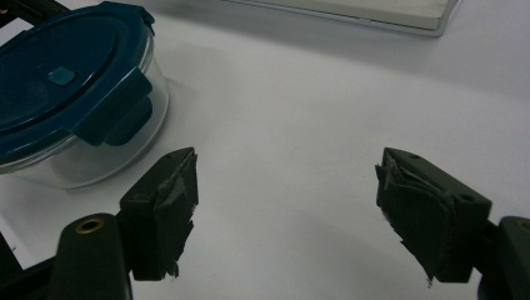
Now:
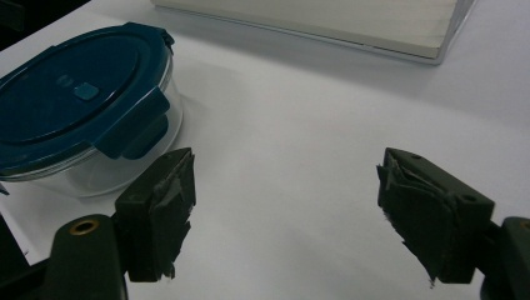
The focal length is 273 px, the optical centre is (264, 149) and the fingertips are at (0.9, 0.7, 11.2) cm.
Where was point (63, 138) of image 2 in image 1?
[39, 126]
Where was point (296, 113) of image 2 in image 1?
[289, 93]
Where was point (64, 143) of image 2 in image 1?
[41, 131]
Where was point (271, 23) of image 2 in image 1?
out of view
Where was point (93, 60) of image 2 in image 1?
[68, 43]
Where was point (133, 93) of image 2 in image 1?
[111, 75]
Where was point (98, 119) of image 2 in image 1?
[76, 105]
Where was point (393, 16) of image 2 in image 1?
out of view
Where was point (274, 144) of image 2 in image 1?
[267, 127]
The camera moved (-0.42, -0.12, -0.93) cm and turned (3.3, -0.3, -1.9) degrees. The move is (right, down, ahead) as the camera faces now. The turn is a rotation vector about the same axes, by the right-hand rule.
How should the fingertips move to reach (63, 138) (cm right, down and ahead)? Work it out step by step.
In image 1: (39, 126)
Lens distortion: small
Corrected for the turn = (39, 126) rotated by (-3.3, 0.3, 1.9) degrees = (43, 134)
Disparity in x = 43 − 63 = -20 px
Pixels from centre = 43 − 264 = -221 px
Depth = (focal length × move right − pixels from centre × move ahead) ÷ disparity = (273 × (-0.42) − (-221) × (-0.93)) ÷ (-20) = (-114.66 − 205.53) ÷ (-20) = -320.19 ÷ (-20) = 16.0 cm
Right of the camera ≈ -11.9 cm
Down from the camera ≈ -0.7 cm
Offset = (right, down, depth) − fingertips = (-11.9, -0.7, 16.0) − (0.9, 0.7, 11.2) = (-12.8, -1.4, 4.8) cm
Would the fingertips close on that exact spot? no
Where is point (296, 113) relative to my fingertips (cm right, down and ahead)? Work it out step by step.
In image 1: (289, 93)
Lens distortion: small
Corrected for the turn = (289, 93) rotated by (-3.3, 0.3, 1.9) degrees = (292, 110)
Disparity in x = 292 − 296 = -4 px, too small to triangulate
Depth ≈ 22.4 cm
Right of the camera = (x − centre x) × depth ÷ focal length = (296 − 264) × 22.4 ÷ 273 = 2.6 cm
Down from the camera = (y − centre y) × depth ÷ focal length = (113 − 149) × 22.4 ÷ 273 = -3.0 cm
Offset = (right, down, depth) − fingertips = (2.6, -3.0, 22.4) − (0.9, 0.7, 11.2) = (1.7, -3.7, 11.2) cm
Would the fingertips close on that exact spot? no
